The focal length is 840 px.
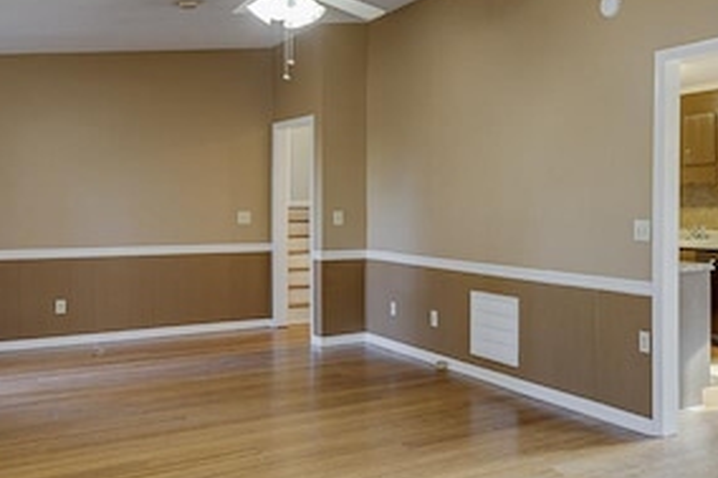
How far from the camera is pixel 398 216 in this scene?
7.10 meters

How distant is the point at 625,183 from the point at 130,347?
487 centimetres

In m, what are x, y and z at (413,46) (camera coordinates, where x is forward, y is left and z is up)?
(6.73, -0.46, 1.54)

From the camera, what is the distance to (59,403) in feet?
18.9

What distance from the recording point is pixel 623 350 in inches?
182

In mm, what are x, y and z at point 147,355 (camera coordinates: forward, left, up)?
(7362, 1683, -953)

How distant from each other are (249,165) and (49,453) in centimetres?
429

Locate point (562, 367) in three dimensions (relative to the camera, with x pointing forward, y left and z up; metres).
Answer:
(5.12, -1.28, -0.80)

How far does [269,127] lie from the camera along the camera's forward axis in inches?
335

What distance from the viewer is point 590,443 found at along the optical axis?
171 inches

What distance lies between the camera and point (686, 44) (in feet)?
13.4

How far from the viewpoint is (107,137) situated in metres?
8.06

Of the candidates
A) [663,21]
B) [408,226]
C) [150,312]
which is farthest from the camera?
[150,312]

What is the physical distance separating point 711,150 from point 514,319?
343cm

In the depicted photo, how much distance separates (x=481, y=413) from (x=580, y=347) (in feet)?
2.35

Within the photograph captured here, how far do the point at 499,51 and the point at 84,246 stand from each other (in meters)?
4.34

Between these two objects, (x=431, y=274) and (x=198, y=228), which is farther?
(x=198, y=228)

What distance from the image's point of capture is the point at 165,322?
8293mm

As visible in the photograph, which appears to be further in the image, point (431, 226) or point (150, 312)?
point (150, 312)

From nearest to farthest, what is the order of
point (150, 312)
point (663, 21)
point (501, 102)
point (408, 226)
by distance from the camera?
point (663, 21) < point (501, 102) < point (408, 226) < point (150, 312)

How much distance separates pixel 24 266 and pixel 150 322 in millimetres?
1153

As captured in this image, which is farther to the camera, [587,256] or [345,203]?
[345,203]

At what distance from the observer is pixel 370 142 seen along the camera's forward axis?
24.6 ft
